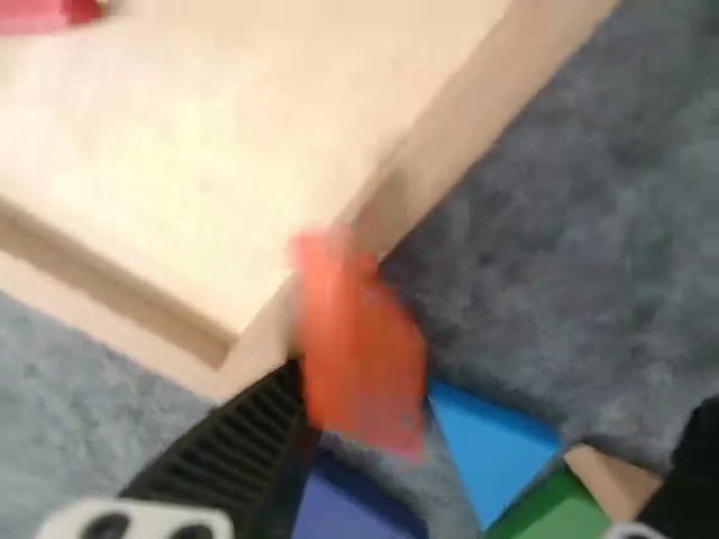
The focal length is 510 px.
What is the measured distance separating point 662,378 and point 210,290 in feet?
0.34

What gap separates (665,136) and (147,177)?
0.312 ft

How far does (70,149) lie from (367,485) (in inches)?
4.36

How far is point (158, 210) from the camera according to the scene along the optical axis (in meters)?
0.10

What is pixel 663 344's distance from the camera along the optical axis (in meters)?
0.11

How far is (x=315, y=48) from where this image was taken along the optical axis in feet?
0.28

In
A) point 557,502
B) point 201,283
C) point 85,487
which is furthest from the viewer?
point 85,487

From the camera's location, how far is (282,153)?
0.308 ft

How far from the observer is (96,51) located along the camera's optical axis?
86 mm

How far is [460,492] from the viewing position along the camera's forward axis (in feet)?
0.47

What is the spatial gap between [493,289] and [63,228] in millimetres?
90

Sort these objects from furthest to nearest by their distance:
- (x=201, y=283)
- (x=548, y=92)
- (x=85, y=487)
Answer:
1. (x=85, y=487)
2. (x=201, y=283)
3. (x=548, y=92)

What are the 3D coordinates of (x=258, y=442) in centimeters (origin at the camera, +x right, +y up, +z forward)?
(-1.7, -3.2, 9.2)

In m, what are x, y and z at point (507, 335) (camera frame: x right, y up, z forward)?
(0.035, -0.016, 0.115)

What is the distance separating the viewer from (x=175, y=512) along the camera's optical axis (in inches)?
2.85

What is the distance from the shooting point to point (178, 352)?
111mm

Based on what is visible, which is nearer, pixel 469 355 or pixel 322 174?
pixel 322 174

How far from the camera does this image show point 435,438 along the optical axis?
0.13 metres

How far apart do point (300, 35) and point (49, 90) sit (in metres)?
0.05

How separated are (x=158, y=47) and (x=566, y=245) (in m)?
0.08

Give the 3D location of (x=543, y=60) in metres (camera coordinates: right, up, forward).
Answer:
(0.029, 0.031, 0.077)

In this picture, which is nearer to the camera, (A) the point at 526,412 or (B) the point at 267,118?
(B) the point at 267,118

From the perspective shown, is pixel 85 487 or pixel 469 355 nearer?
pixel 469 355
